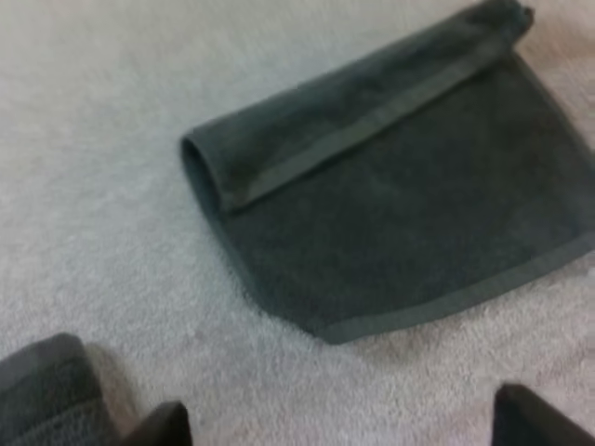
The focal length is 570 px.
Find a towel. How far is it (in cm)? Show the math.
Position in the image: (399, 205)
Opposite edges: (234, 261), (564, 115)
Apparent span = sqrt((564 - 234)**2 + (261 - 115)**2) = 361 px
Physical span ~ 25.3 cm
Distance from the camera = focal length * physical span / apparent span = 570 * 25.3 / 361 = 39.9 cm
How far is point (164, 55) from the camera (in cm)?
39.3
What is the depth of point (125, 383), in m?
0.32
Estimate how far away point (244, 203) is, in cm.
36.0
